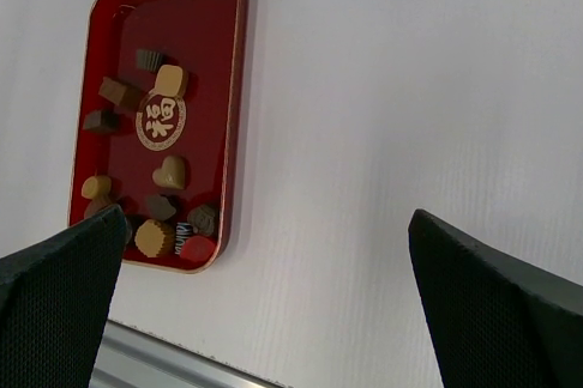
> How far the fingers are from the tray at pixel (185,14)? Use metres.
0.293 m
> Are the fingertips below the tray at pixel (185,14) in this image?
yes
